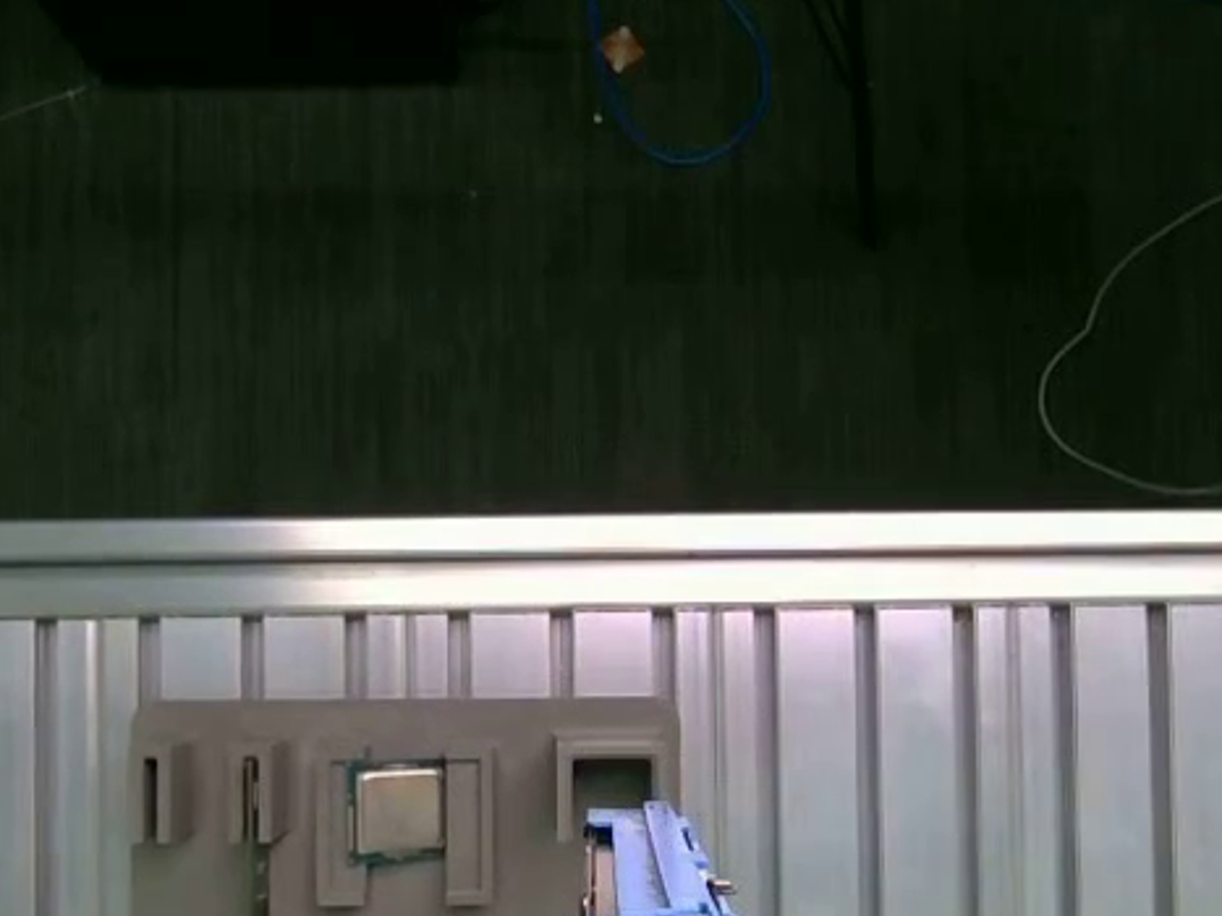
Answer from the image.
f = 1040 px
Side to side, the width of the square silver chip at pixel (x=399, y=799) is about 3 cm.
